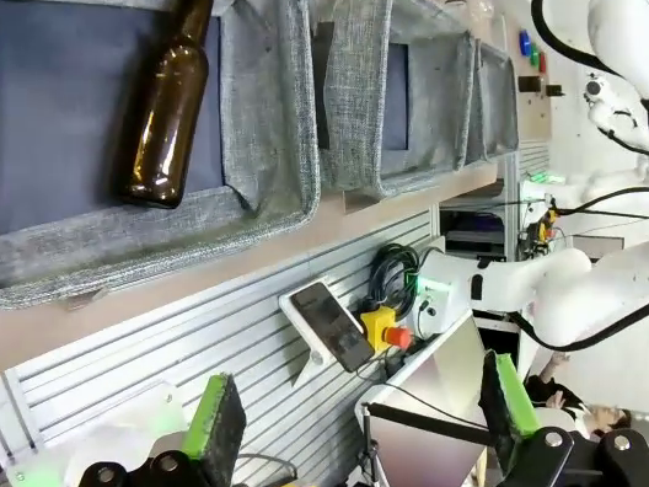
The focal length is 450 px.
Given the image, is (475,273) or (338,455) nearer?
(338,455)

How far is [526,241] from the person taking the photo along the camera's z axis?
1.889 metres

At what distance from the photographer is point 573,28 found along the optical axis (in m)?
2.498

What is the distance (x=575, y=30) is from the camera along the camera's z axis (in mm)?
2489

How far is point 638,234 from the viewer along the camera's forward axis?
2345mm

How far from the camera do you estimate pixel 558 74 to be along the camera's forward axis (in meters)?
2.617

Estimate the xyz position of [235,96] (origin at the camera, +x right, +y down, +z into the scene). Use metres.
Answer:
(-0.080, -0.131, 0.378)

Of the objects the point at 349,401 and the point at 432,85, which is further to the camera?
the point at 349,401

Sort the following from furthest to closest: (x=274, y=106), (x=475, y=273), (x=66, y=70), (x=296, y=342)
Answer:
(x=475, y=273)
(x=296, y=342)
(x=274, y=106)
(x=66, y=70)

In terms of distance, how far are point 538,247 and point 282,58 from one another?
1964 mm

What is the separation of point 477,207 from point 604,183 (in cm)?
60.1

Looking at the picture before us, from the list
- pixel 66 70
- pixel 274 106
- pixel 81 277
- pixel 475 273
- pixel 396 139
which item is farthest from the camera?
pixel 475 273

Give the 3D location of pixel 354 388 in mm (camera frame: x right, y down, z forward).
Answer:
(58, 284, 845)

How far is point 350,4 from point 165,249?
0.929 feet

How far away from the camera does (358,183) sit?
1.436 feet

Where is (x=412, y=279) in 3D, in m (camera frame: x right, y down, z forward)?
(0.191, 0.078, 0.954)

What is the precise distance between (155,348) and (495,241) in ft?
6.691

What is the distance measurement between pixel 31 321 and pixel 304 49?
29.9 cm

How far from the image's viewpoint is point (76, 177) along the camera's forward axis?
0.909 ft

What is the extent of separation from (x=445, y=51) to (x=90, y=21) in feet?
1.668

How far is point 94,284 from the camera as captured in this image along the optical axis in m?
0.220

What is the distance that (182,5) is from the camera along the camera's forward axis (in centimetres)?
29.9

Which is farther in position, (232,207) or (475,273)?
(475,273)
